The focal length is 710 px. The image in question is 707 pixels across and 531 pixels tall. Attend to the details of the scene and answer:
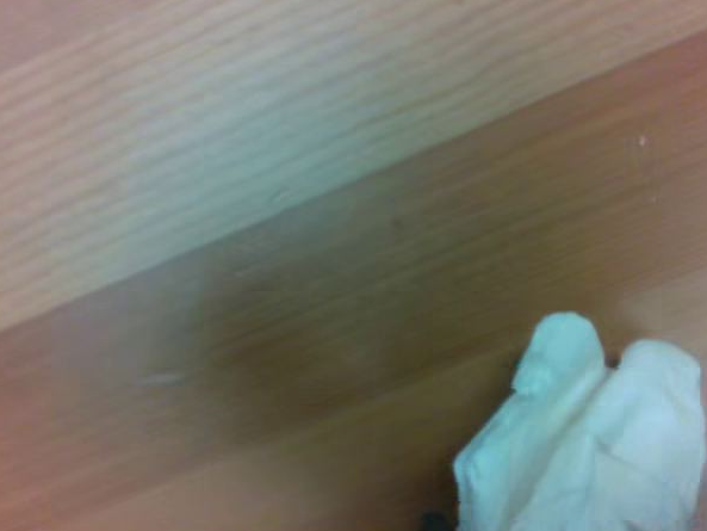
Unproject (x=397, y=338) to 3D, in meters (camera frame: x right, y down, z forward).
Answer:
(0.008, 0.013, 0.125)

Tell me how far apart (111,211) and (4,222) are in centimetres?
1.7

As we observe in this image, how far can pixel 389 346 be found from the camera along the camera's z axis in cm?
12.6

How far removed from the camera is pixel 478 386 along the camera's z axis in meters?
0.128

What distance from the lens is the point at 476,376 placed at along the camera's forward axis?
127 millimetres

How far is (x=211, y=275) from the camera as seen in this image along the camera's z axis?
0.122m

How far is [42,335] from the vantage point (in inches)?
4.87

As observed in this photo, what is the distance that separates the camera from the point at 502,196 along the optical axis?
12.0 centimetres

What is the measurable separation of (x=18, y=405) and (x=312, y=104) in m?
0.073

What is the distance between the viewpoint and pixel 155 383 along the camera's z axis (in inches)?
4.96

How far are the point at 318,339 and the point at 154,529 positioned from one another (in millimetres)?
47

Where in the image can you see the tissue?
(589, 464)

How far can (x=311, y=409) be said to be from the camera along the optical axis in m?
0.128

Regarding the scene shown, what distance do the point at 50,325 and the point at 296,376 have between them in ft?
0.140

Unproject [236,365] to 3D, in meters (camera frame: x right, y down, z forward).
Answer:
(-0.021, 0.018, 0.126)
